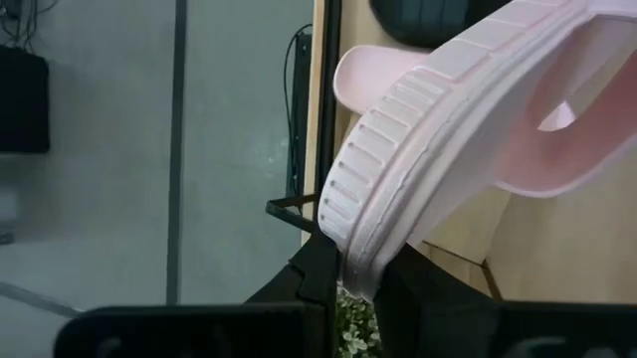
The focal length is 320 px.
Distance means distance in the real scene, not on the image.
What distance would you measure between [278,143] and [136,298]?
4.120 feet

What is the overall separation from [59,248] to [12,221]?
540 millimetres

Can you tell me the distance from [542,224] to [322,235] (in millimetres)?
373

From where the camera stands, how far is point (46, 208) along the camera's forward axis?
216.0 cm

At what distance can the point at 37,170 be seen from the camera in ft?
7.217

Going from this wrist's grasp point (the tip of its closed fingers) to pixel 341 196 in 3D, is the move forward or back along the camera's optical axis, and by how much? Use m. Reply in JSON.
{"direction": "back", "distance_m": 0.025}

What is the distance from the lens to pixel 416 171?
0.079 metres

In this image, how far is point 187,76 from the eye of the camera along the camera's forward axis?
170.2cm

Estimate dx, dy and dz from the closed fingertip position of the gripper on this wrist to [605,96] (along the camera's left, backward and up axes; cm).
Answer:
(-12.1, -3.8, 5.9)

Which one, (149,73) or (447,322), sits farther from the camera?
(149,73)

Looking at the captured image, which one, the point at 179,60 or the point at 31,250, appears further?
the point at 31,250

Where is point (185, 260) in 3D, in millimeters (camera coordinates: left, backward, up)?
(714, -1690, -408)

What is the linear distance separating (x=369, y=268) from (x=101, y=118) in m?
2.369

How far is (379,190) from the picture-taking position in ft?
0.264

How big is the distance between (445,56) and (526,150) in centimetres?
9.9

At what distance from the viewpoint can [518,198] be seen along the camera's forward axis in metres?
0.374

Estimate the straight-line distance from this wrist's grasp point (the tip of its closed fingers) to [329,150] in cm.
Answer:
34.0

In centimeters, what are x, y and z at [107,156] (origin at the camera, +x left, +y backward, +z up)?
(129.2, -193.6, 15.7)

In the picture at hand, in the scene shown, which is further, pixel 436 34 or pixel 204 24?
pixel 204 24

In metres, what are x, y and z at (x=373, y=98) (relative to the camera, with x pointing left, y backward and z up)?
(-0.057, -0.354, 0.092)

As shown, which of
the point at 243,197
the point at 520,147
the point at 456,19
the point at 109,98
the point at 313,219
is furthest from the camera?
the point at 109,98

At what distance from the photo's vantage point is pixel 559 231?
36.0 centimetres

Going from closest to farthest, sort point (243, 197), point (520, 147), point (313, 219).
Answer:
point (520, 147), point (313, 219), point (243, 197)

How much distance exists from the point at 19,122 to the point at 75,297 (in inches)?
46.00

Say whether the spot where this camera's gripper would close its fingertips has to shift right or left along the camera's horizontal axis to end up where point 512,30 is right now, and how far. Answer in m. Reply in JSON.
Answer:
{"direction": "right", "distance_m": 0.047}

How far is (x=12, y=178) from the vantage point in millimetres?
2294

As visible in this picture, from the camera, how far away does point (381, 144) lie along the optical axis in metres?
0.083
